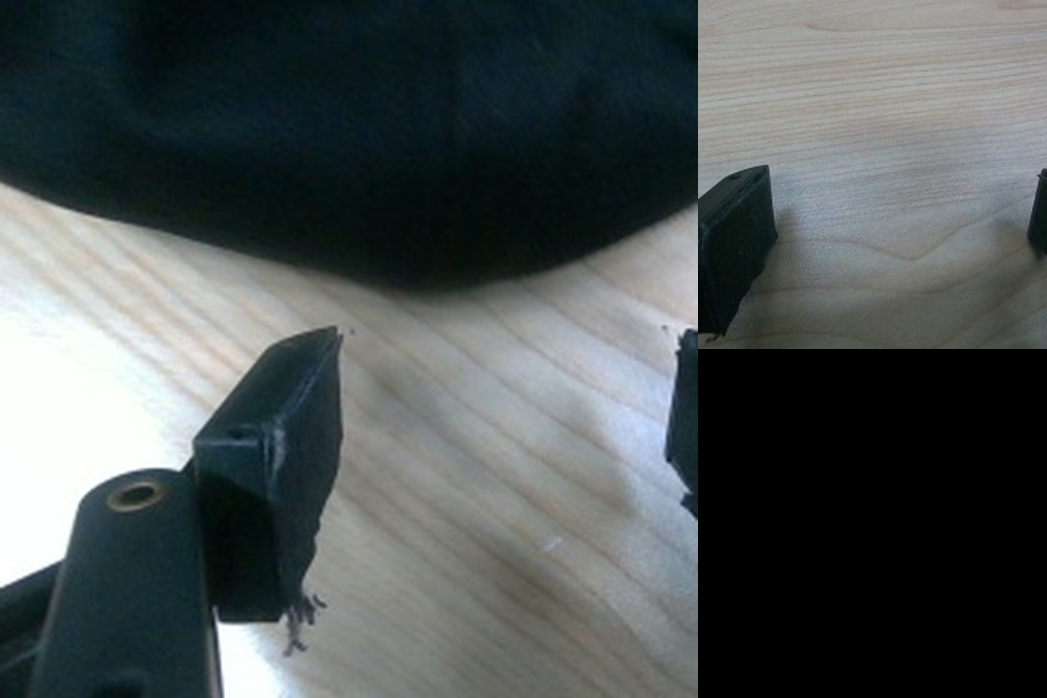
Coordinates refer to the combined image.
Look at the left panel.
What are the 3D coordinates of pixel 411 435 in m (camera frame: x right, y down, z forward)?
(0.013, 0.017, 0.127)

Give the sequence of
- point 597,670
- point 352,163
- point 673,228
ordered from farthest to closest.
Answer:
point 673,228 > point 597,670 > point 352,163

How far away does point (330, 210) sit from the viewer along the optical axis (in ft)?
0.31

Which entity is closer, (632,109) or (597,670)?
(632,109)

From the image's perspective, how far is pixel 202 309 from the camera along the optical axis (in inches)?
5.42

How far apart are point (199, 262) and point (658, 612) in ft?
0.38

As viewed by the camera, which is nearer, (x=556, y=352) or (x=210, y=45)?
(x=210, y=45)

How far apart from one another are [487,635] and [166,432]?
73 millimetres

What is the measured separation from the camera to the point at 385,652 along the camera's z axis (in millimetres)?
116

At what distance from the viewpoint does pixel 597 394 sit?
4.95 inches

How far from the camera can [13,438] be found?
0.13m

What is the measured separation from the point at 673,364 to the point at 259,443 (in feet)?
0.32

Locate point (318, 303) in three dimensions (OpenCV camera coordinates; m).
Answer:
(-0.006, -0.010, 0.136)

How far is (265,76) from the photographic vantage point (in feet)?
0.30

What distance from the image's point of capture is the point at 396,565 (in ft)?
0.40

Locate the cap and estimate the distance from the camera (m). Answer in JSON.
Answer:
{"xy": [385, 120], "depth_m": 0.089}

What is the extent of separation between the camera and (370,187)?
0.09 meters

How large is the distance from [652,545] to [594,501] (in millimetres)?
14
